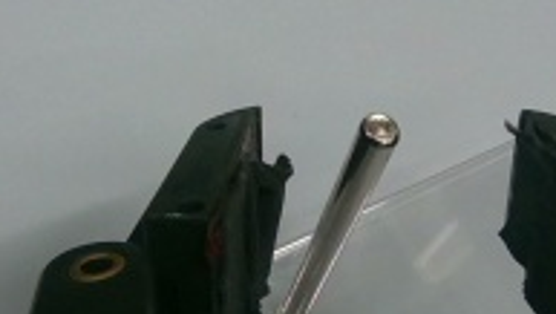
(1) From the camera's viewpoint, is the point at (378,217) closer in than the point at (491,41)?
Solution: yes
(2) I need the depth offset of the point at (468,7) relative to the point at (398,151), please. Measure in m. Round it.
Solution: 0.05 m
(3) I need the actual distance from the point at (122,38) to the point at (528,30), not the on-screen one. Measure in m. Round it.
Solution: 0.14 m
(4) How much farther than the point at (122,38) is the point at (528,30) from the camera? Measure in m. Round it.
Solution: 0.04 m
(5) Find the real distance, not the image one, between the point at (350,246) and the point at (491,41). Measure in m. Round it.
Solution: 0.10 m
(6) Kindly provide the distance between the point at (398,151) and the point at (468,7). Measure in m. Round it.
Solution: 0.08 m
(7) Find the depth of the point at (350,246). Measure in m. Round it.
Solution: 0.16 m
